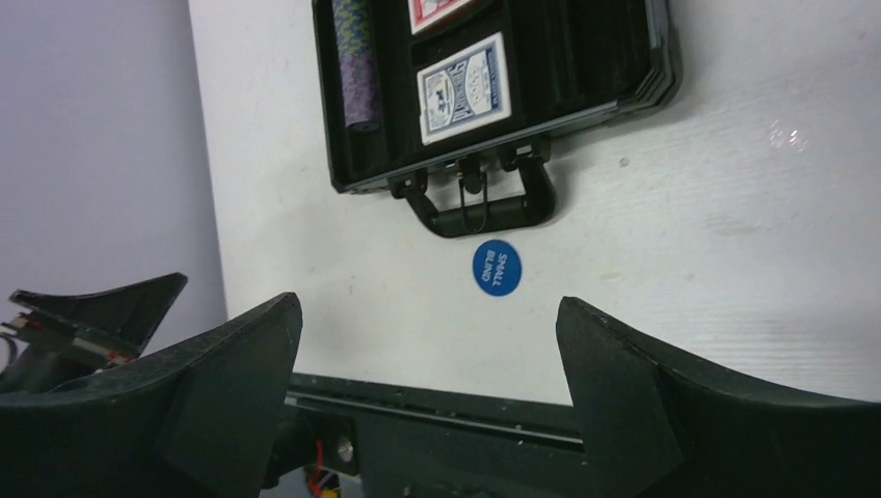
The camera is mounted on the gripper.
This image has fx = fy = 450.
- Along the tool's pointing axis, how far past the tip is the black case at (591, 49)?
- 21.2 centimetres
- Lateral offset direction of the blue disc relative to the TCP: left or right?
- right
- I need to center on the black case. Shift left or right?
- right
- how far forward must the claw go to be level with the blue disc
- 15.3 centimetres
